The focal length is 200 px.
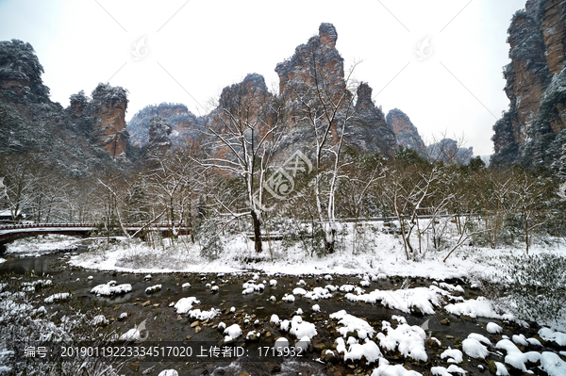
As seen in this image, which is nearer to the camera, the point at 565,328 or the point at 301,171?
the point at 565,328

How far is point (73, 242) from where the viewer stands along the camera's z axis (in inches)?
875

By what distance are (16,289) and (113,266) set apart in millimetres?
7168

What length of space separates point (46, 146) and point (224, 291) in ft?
196

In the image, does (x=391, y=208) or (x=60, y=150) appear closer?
(x=391, y=208)

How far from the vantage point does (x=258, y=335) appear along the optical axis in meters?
5.23

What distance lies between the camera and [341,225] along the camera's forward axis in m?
15.0

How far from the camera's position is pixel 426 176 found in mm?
15656

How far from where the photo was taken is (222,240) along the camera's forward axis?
1493 centimetres

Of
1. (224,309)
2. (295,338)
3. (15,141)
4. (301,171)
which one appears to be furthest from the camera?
(15,141)

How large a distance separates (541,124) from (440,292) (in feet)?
176

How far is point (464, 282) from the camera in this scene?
845 cm

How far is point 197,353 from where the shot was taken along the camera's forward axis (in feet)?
15.5

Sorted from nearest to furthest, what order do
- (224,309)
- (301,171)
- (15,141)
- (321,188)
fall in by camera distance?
1. (224,309)
2. (321,188)
3. (301,171)
4. (15,141)

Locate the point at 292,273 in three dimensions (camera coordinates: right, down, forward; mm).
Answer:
(506, 4390, 10414)

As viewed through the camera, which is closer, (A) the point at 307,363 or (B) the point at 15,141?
(A) the point at 307,363

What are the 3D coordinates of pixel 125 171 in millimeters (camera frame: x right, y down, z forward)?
(-44658, -4560, 57906)

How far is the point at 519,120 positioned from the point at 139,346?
3041 inches

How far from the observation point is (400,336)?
469cm

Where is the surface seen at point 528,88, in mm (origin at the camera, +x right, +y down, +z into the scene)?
(57201, -23276, 47406)

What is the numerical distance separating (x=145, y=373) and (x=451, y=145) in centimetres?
1588

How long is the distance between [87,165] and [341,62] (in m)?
69.3

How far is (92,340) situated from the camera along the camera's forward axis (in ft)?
11.9
